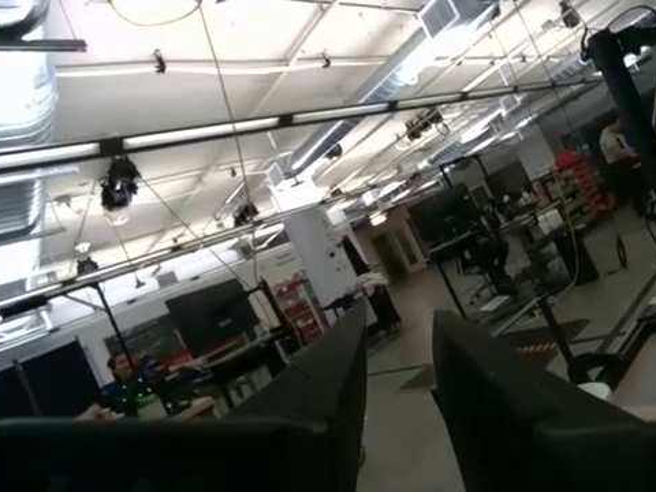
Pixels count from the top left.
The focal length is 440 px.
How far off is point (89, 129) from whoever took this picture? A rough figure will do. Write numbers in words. Ten feet
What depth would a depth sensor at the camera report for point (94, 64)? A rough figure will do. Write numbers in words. Eight feet
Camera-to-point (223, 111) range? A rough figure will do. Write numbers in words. Eleven feet
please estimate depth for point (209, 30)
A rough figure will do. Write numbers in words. Nine feet
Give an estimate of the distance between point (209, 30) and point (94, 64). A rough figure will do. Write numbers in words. Two feet
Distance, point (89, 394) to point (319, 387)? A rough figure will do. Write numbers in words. Thirteen feet
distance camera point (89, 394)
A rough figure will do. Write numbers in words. Eleven feet
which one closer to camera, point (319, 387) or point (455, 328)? Point (319, 387)
